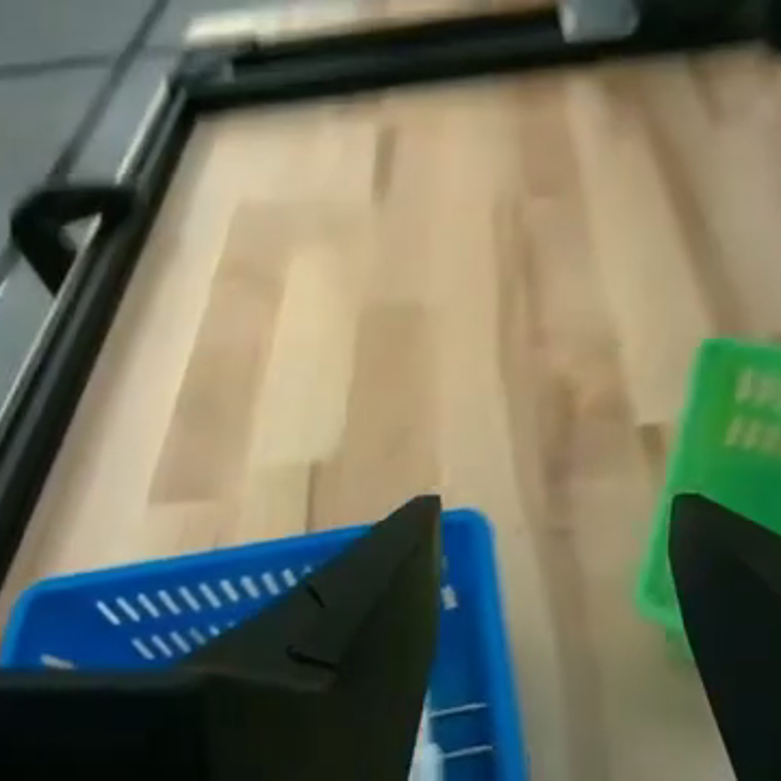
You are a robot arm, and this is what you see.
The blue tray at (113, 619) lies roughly 194 millimetres from the fingertips.
